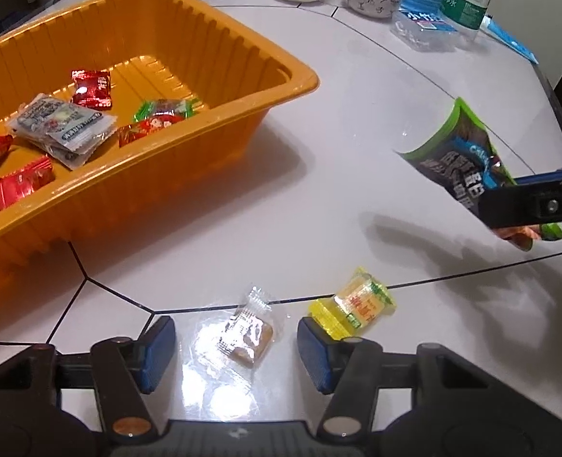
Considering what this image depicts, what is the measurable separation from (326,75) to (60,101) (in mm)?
228

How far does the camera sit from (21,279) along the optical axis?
0.17m

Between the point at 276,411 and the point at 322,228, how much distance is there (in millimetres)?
110

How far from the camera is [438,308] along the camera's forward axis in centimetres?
20.0

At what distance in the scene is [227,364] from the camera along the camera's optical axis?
0.545 feet

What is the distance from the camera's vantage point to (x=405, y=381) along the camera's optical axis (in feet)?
0.29

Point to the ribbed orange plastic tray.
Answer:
(198, 143)

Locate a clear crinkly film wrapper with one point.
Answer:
[246,336]

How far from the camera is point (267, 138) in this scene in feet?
0.83

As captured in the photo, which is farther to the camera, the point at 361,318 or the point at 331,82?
the point at 331,82

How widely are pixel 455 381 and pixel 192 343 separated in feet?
0.42

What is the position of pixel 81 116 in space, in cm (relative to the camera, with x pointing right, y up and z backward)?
(-13.3, 7.7, -20.8)

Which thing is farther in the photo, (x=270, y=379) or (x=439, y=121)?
(x=439, y=121)

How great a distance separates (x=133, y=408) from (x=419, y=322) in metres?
0.17

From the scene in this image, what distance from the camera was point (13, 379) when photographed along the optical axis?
0.217ft

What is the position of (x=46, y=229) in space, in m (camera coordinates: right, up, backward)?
(-0.119, 0.000, -0.155)

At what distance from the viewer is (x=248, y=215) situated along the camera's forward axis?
215 millimetres

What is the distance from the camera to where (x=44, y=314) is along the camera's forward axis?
0.16 metres

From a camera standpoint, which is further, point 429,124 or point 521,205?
point 429,124

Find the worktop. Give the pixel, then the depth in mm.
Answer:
(342, 134), 268 mm
